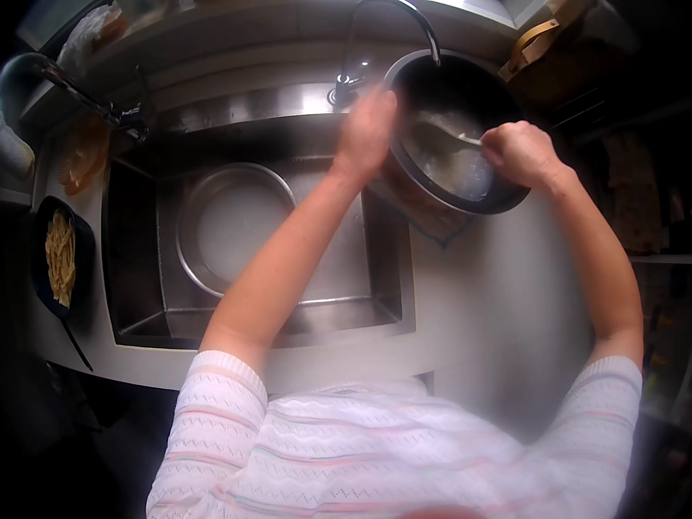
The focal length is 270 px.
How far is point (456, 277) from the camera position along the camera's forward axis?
0.42 m

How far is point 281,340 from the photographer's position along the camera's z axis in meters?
0.40

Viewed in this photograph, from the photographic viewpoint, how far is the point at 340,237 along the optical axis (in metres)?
0.60

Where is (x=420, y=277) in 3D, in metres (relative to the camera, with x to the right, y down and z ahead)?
(0.121, 0.031, 0.427)

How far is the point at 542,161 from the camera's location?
20.3 centimetres

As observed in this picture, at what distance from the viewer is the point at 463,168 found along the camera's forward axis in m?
0.38

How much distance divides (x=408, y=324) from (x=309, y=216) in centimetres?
26.6

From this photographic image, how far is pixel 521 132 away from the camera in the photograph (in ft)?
0.72

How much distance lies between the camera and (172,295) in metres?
0.56

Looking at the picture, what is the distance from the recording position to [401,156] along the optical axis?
0.26 metres

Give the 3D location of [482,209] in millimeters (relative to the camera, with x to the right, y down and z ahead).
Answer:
(152, -56, 267)

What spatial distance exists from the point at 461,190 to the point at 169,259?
64.9 cm

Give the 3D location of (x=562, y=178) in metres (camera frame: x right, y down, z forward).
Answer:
(0.218, -0.081, 0.194)

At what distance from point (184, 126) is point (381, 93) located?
70.0 centimetres

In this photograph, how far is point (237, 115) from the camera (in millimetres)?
642
